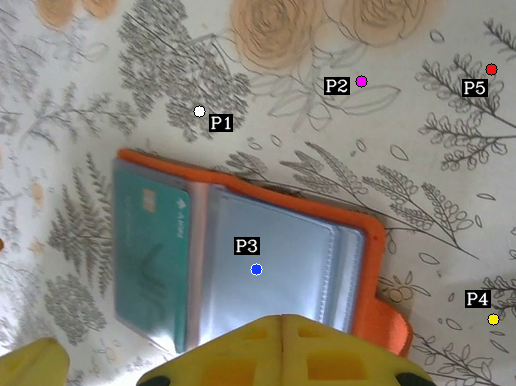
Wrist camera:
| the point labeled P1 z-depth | 16.4 cm |
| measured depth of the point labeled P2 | 12.2 cm |
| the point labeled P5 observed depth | 10.1 cm |
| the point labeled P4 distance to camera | 11.1 cm |
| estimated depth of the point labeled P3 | 14.9 cm |
